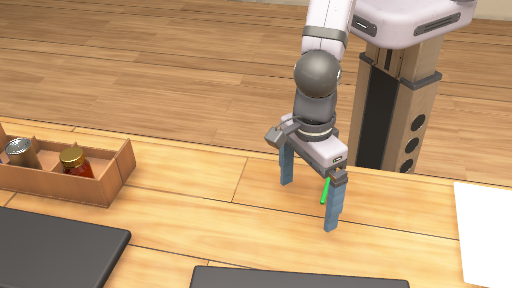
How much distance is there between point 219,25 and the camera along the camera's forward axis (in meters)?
3.246

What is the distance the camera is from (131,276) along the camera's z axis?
75.3 centimetres

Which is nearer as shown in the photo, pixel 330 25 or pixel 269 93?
pixel 330 25

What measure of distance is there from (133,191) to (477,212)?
0.678m

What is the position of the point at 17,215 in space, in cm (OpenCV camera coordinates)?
(-45.4, 13.6, 83.8)

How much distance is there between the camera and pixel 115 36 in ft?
10.307

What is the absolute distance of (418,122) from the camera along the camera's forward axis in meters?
1.274

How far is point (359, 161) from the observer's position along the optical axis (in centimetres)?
149.5

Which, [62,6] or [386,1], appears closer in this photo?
[386,1]

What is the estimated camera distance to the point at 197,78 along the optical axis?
2.674m

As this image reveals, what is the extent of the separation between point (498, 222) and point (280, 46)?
2.316 meters

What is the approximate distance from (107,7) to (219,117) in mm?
1829

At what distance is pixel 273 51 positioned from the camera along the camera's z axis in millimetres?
2918

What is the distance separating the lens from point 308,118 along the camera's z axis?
680mm

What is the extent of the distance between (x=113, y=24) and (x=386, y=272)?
10.061ft

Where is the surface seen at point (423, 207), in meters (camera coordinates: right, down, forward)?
(0.327, 0.124, 0.859)

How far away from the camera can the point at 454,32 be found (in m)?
3.076

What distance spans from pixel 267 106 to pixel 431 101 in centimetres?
126.0

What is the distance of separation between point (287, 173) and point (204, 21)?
2.668 meters

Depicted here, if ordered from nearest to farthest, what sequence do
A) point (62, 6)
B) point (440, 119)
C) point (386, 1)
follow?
point (386, 1)
point (440, 119)
point (62, 6)

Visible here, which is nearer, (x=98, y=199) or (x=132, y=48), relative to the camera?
(x=98, y=199)

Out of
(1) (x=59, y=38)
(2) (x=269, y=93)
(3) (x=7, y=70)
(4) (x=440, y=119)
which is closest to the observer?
(4) (x=440, y=119)

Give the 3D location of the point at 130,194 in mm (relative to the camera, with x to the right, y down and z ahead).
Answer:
(-257, 104, 903)
